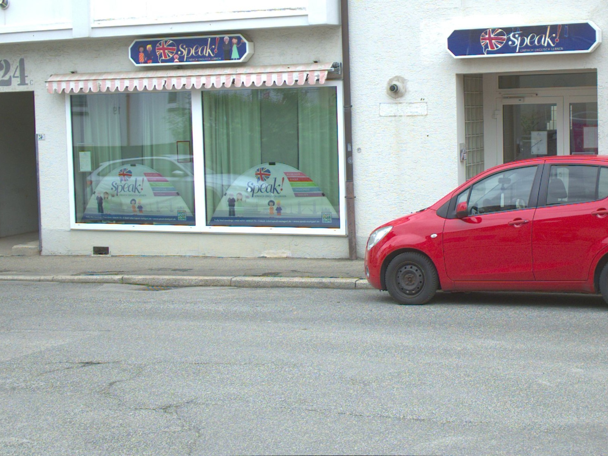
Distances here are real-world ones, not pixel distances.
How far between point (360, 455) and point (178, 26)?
1230 cm

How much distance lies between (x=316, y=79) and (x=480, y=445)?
11049mm

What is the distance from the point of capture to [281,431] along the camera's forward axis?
8.27 m

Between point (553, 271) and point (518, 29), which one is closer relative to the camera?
point (553, 271)

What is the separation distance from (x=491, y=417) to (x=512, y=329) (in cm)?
391

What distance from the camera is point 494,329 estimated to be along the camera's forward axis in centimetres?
1221

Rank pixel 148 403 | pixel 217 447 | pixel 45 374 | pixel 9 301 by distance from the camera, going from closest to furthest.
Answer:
pixel 217 447 < pixel 148 403 < pixel 45 374 < pixel 9 301

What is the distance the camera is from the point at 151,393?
9781mm

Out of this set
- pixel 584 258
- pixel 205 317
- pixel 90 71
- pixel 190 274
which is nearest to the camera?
pixel 584 258

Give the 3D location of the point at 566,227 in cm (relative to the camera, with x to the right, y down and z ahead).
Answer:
(266, 0, 1315)

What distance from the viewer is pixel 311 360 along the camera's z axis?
35.5 ft

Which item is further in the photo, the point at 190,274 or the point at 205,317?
the point at 190,274

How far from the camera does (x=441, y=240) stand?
13.8m

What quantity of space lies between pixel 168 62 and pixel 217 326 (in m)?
7.17

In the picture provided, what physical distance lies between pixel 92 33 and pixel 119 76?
0.76 metres

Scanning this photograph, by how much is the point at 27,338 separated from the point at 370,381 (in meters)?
4.50

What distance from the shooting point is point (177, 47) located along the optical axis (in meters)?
19.2

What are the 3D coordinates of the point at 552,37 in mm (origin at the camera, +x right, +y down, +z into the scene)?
(3173, -2421, 16552)

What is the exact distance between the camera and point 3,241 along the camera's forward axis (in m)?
23.4

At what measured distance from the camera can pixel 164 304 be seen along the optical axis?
15260 millimetres

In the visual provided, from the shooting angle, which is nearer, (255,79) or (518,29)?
(518,29)

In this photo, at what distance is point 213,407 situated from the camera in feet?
29.9

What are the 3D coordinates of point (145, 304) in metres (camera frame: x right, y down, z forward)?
(-1.85, 0.88, 15.24)
